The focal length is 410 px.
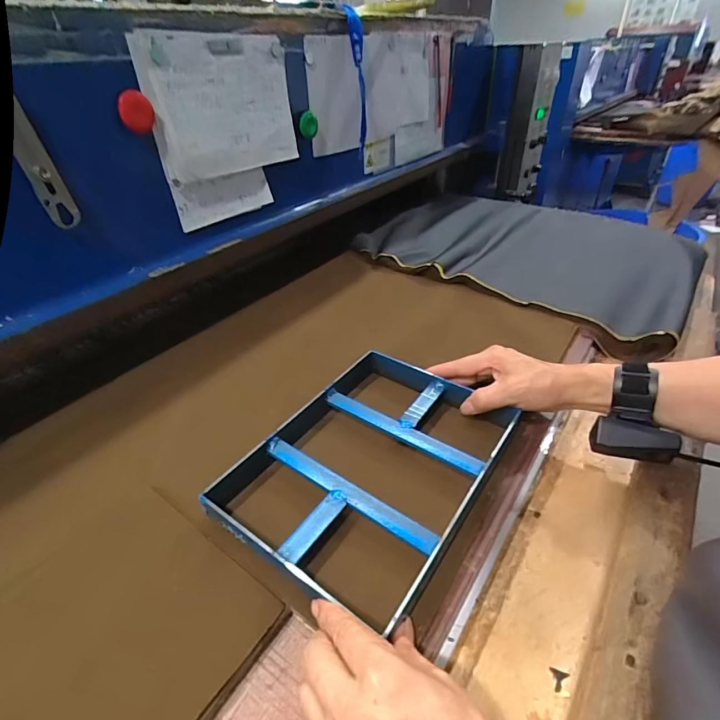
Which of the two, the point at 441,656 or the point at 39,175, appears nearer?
the point at 441,656

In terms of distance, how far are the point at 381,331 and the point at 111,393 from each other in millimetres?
394

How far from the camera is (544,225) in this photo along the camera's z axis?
3.050ft

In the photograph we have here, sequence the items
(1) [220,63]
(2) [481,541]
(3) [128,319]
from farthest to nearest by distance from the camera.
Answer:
(3) [128,319], (1) [220,63], (2) [481,541]

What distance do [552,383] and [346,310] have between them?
356 mm

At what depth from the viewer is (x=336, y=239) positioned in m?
0.928

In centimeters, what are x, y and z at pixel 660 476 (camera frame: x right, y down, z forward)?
(29.7, 11.6, 41.0)

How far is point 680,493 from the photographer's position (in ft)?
1.292

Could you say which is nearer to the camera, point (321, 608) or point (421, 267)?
point (321, 608)

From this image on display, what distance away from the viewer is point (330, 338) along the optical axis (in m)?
0.662

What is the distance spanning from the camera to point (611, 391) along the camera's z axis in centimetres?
41.4

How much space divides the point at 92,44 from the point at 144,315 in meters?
0.389

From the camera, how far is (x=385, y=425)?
437mm

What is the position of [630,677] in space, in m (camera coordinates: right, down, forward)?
(0.184, 0.216, 0.282)

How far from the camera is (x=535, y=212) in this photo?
0.983m

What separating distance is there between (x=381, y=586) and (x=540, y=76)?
137.0 cm

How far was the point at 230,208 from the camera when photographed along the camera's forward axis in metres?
0.609

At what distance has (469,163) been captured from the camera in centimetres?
113.1

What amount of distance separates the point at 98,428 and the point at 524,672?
18.87 inches

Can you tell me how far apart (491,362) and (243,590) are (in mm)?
323

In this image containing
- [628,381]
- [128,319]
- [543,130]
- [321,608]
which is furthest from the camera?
[543,130]

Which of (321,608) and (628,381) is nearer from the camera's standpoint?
(321,608)

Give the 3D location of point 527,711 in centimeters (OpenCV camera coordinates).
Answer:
(12.0, 25.1, 29.6)
